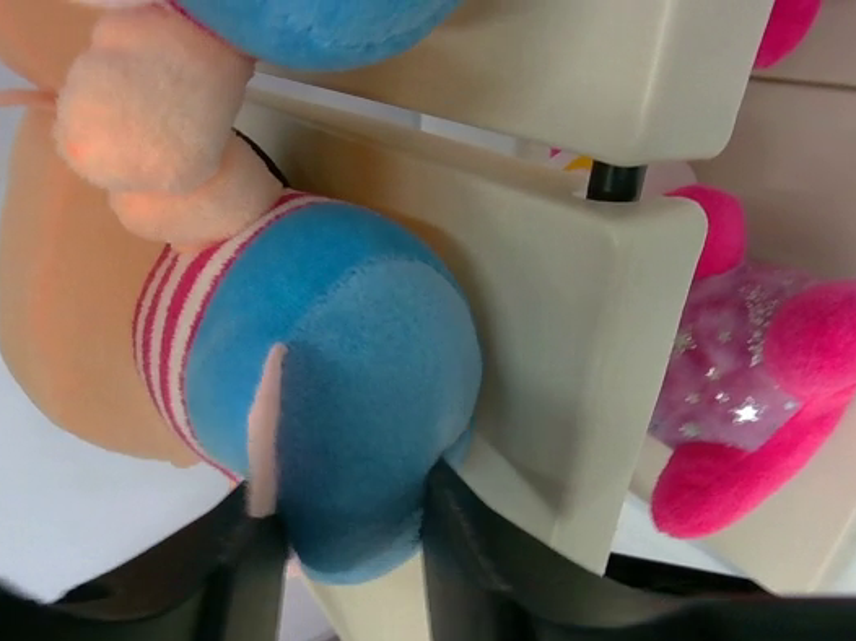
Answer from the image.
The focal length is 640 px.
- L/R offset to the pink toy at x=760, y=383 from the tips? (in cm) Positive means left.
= -15.3
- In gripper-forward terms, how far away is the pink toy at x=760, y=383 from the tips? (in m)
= 0.075
